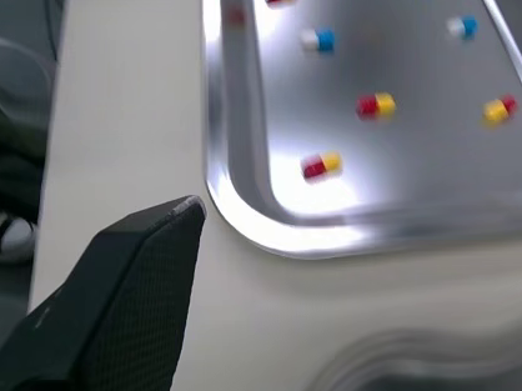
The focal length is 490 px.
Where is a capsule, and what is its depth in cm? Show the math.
Position in the image: (325, 164)
Opposite edges: (303, 170), (341, 160)
Apparent size = √((341 − 303)² + (170 − 160)²) = 39 px
True size ≈ 2.0 cm
Distance = focal length × true size ÷ apparent size = 490 × 2.0 ÷ 39 = 25.1 cm
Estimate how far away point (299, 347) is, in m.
0.195
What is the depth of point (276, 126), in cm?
25.8
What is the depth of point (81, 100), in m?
0.261
